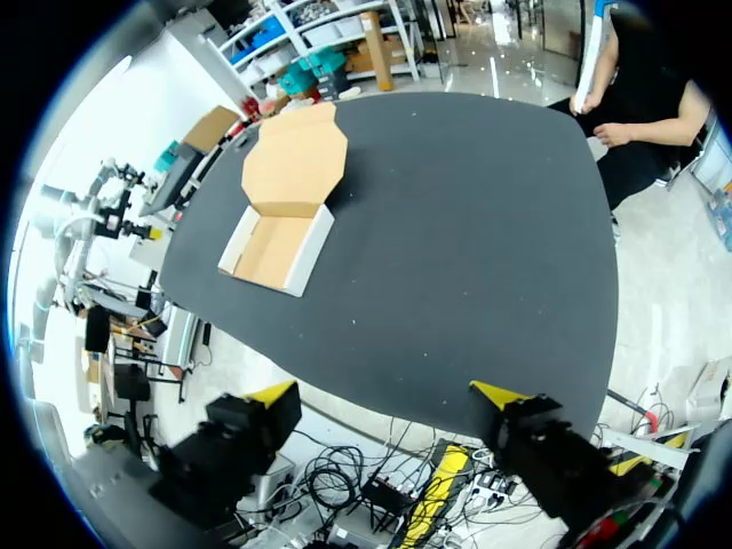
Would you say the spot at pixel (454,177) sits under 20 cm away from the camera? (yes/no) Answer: No
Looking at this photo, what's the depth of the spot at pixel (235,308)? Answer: Along the camera's viewing axis, the spot at pixel (235,308) is 38.8 cm out.
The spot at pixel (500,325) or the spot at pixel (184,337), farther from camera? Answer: Between the spot at pixel (184,337) and the spot at pixel (500,325), the one that lies farther from the camera is the spot at pixel (184,337).
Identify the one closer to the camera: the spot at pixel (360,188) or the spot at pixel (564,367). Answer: Of the spot at pixel (360,188) and the spot at pixel (564,367), nearest the camera position is the spot at pixel (564,367).
